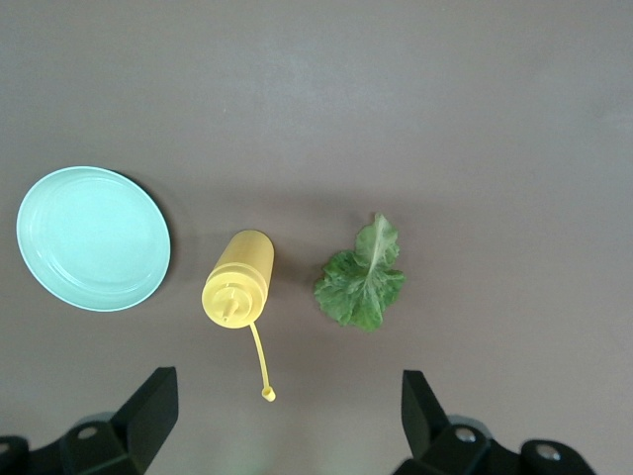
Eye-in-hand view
Reading the scene left to right like a line of text, which comes first, the leaf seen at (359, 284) or the yellow squeeze bottle seen at (238, 282)?

the yellow squeeze bottle

To increase the gap between the yellow squeeze bottle seen at (238, 282) and the leaf by moving only the yellow squeeze bottle seen at (238, 282), do I sweep it right or left in the image?

left

